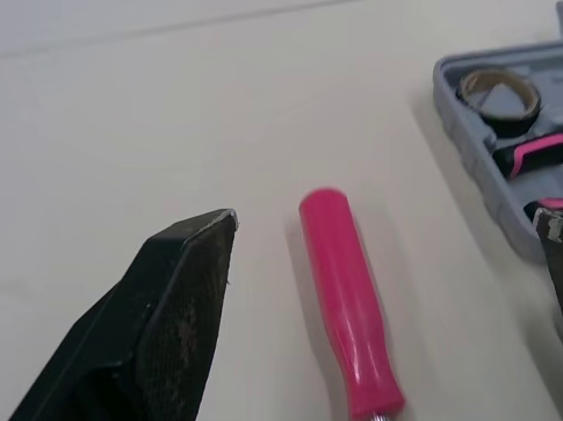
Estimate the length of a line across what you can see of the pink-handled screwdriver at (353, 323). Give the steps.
True size ≈ 2.0 cm
Opposite edges: (327, 331), (382, 316)
Apparent size = √((382 - 327)² + (331 - 316)²) = 57 px
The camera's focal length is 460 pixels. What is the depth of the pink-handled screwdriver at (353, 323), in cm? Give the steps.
Distance = focal length × true size / apparent size = 460 × 2.0 / 57 = 16.1 cm
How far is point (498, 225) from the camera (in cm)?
19.6
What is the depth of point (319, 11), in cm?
31.3
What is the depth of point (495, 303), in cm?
17.2
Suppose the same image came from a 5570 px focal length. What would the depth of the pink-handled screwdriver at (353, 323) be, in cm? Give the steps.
Distance = focal length × true size / apparent size = 5570 × 2.0 / 57 = 195.4 cm
